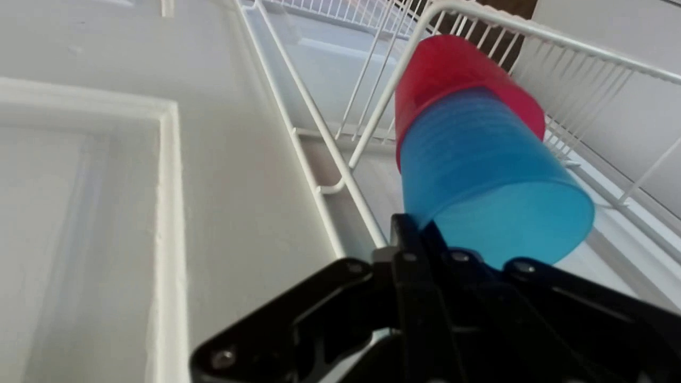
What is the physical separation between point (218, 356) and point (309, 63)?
0.491 metres

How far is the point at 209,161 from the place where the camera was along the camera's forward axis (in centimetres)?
32.5

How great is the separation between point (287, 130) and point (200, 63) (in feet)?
0.526

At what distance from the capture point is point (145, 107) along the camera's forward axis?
14.57 inches

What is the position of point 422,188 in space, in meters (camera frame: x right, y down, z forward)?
(0.033, -0.002, 0.161)

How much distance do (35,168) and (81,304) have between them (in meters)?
0.131

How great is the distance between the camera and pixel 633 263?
324mm

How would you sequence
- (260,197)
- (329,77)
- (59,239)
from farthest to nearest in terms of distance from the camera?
(329,77)
(260,197)
(59,239)

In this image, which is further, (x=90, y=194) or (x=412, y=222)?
(x=90, y=194)

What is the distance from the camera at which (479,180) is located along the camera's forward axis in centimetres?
14.2

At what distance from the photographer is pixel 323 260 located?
0.887 feet

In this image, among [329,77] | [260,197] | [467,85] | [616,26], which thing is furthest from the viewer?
[616,26]

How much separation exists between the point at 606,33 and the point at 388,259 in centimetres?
111.2

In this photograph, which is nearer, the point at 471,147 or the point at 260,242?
the point at 471,147

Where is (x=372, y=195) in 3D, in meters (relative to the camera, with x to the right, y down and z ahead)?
(0.025, 0.001, 0.342)

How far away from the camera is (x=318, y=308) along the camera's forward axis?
101mm

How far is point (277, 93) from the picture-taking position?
44.0 centimetres

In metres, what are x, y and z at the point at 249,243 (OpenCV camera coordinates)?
(-0.065, 0.034, 0.267)

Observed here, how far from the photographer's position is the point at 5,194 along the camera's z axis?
260 millimetres

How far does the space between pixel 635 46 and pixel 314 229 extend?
3.221ft

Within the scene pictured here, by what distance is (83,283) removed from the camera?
22.4cm

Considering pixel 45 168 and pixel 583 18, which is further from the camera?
pixel 583 18

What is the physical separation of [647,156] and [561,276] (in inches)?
39.14
